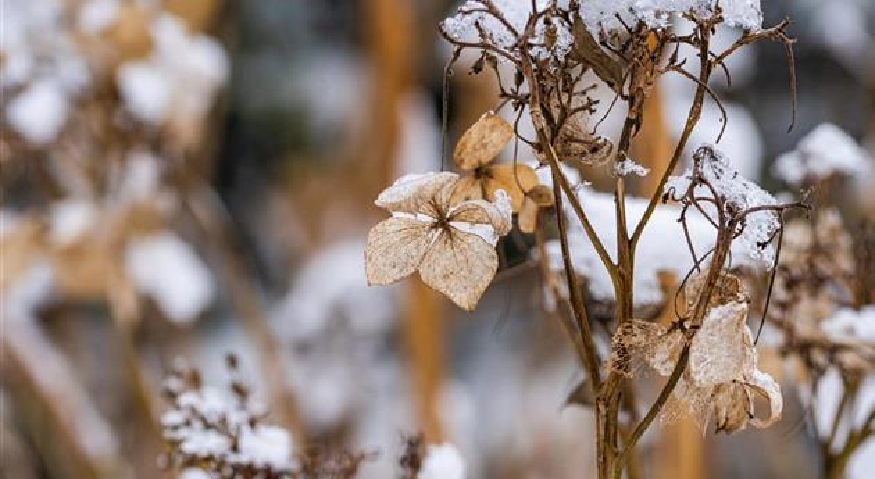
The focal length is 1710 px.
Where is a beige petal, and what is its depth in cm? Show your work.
Position in the image: (722, 346)
Opposite edges: (709, 385), (738, 303)
Span in pixels = √((738 − 709)² + (385 − 303)²) = 87 px
Real span ≈ 2.0 cm
Depth = focal length × real span / span in pixels = 1710 × 2.0 / 87 = 39.3 cm
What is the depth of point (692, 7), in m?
0.41
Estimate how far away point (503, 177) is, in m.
0.45
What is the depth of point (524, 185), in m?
0.46
